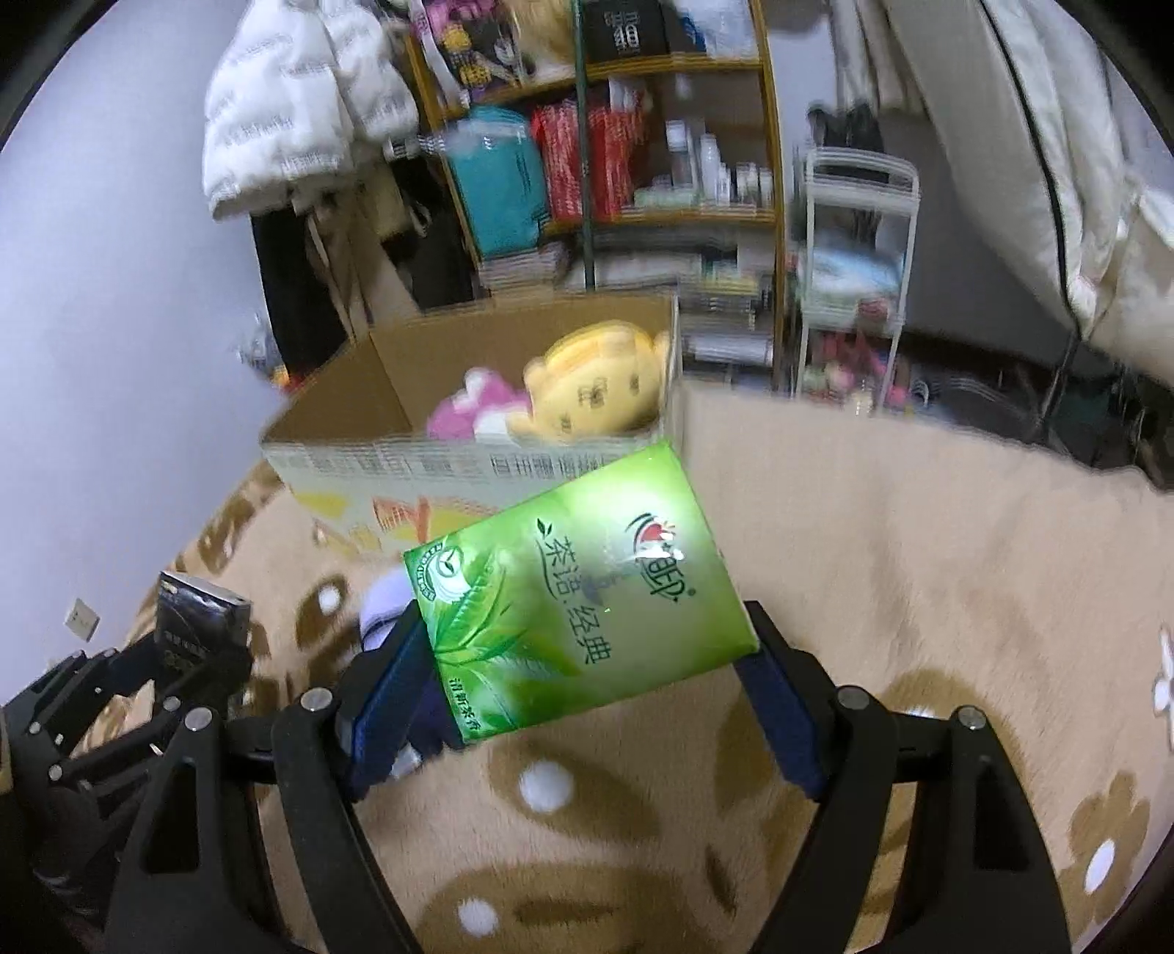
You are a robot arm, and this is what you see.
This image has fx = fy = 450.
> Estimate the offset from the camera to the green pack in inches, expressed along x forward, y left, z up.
(3.8, -0.1, -0.9)
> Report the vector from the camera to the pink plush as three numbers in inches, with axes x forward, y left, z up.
(12.6, 3.1, 2.1)
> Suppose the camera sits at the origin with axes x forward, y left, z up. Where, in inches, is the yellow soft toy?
(10.4, -0.4, 2.4)
